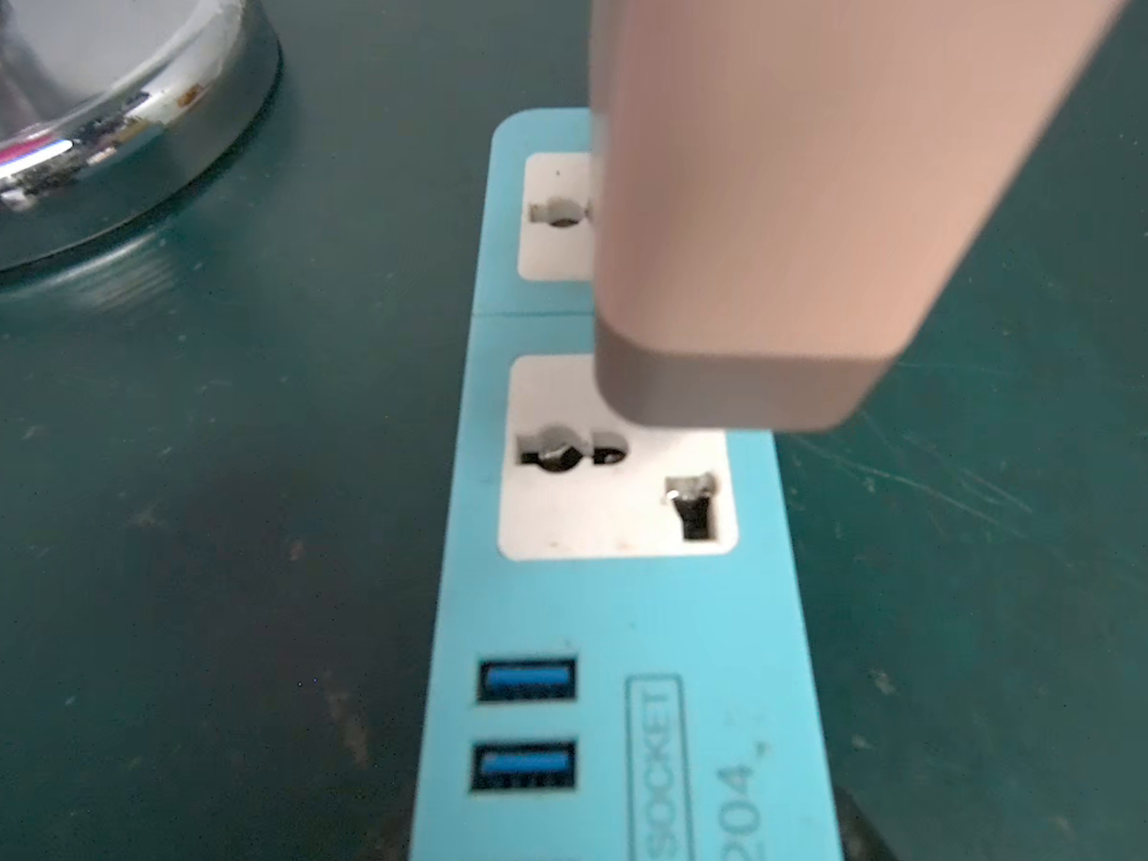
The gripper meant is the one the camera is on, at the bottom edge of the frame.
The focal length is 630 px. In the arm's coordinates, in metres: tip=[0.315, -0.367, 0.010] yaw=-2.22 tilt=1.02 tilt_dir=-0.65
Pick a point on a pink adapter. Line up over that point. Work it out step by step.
Pink adapter: at (793, 203)
Where the gripper would land: (632, 823)
Error right in the picture ≈ 0.011 m
Error up in the picture ≈ 0.031 m
Picture right, in the arm's axes = (cos(yaw), sin(yaw)) = (cos(-2.22), sin(-2.22)) = (-0.605, -0.797)
Picture up, in the arm's axes = (-sin(yaw), cos(yaw)) = (0.797, -0.605)
Move = error right × picture right + error up × picture up = 0.011 × (-0.605, -0.797) + 0.031 × (0.797, -0.605) = (0.018, -0.028) m
Goal = tip + move = (0.315, -0.367) + (0.018, -0.028) = (0.333, -0.395) m
Length of the move = √(0.018² + (-0.028)²) = 0.033 m
Lined up before moving (within 0.02 m)? 0.033 ≥ 0.02, so no
